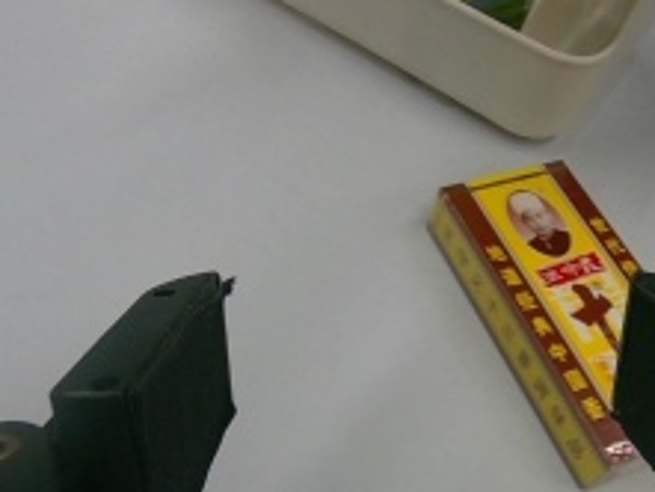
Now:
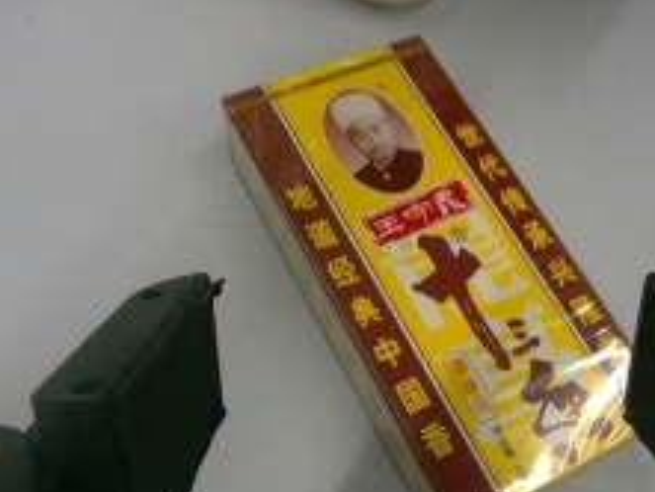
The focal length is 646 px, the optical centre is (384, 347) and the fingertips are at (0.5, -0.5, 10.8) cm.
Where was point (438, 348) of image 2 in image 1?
[590, 353]
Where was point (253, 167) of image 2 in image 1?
[458, 233]
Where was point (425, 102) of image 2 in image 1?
[569, 201]
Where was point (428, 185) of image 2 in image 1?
[575, 253]
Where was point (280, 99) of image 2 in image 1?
[477, 192]
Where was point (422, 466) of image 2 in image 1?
[582, 426]
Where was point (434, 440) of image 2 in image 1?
[590, 408]
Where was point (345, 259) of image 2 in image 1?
[527, 293]
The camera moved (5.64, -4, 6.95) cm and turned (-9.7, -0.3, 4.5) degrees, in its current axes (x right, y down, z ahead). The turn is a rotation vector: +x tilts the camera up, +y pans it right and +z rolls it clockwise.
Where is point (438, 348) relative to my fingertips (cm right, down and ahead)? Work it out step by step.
In image 1: (590, 353)
Lens distortion: small
Without the rotation = (590, 353) rotated by (9.7, 0.3, -4.5) degrees = (592, 226)
Parallax in x = 592 - 438 = 154 px
Pixels from centre = 592 - 384 = 208 px
Depth = (focal length · move right - pixels from centre · move ahead) / parallax = (646 · 5.64 - 208 · 6.95) / 154 = (3643.44 - 1445.6) / 154 = 2197.84 / 154 = 14.3 cm
Right of the camera = (x - centre x) · depth / focal length = (438 - 384) · 14.3 / 646 = 1.2 cm
Down from the camera = (y - centre y) · depth / focal length = (348 - 347) · 14.3 / 646 = 0.0 cm
Offset = (right, down, depth) - fingertips = (1.2, 0.0, 14.3) - (0.5, -0.5, 10.8) = (0.7, 0.5, 3.5) cm
If I closed now, would that point be between the fingertips? no
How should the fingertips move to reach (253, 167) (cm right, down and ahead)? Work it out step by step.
In image 1: (458, 233)
Lens distortion: small
Without the rotation = (458, 233) rotated by (9.7, 0.3, -4.5) degrees = (451, 110)
Parallax in x = 451 - 253 = 198 px
Pixels from centre = 451 - 384 = 67 px
Depth = (focal length · move right - pixels from centre · move ahead) / parallax = (646 · 5.64 - 67 · 6.95) / 198 = (3643.44 - 465.65) / 198 = 3177.79 / 198 = 16.0 cm
Right of the camera = (x - centre x) · depth / focal length = (253 - 384) · 16.0 / 646 = -3.2 cm
Down from the camera = (y - centre y) · depth / focal length = (167 - 347) · 16.0 / 646 = -4.5 cm
Offset = (right, down, depth) - fingertips = (-3.2, -4.5, 16.0) - (0.5, -0.5, 10.8) = (-3.7, -4.0, 5.2) cm
If I closed now, would that point be between the fingertips? no
